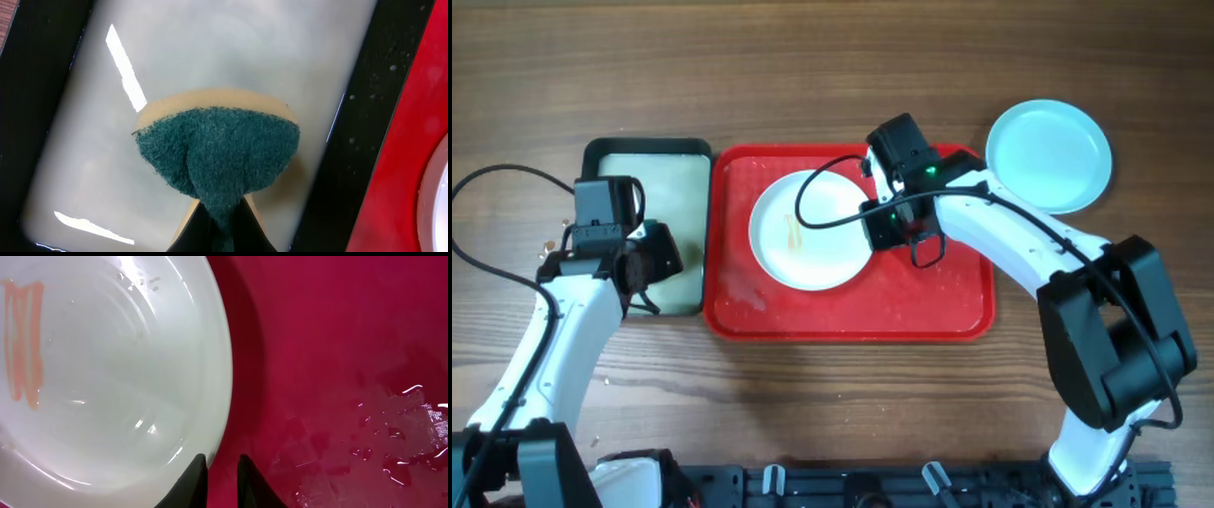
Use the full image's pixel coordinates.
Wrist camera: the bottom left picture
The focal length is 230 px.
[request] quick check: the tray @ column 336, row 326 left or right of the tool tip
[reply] right
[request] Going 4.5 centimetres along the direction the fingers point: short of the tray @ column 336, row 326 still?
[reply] no
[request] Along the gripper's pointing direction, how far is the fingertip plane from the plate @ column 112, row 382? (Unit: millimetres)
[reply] I'd say 37 millimetres.
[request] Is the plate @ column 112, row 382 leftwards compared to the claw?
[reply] yes
